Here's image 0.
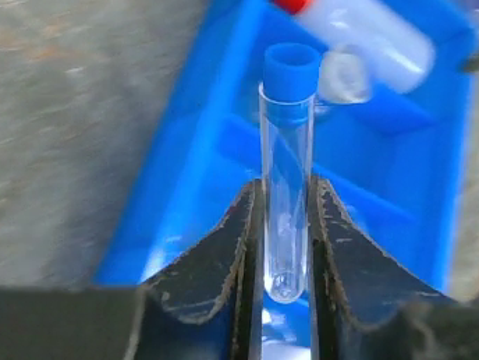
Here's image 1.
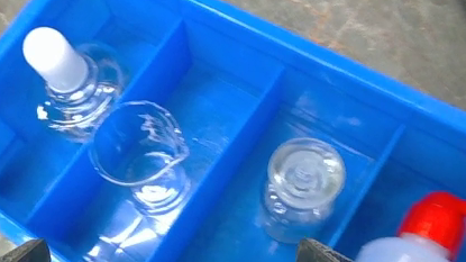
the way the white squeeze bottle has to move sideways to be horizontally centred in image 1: left.
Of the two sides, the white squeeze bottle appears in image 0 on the right.
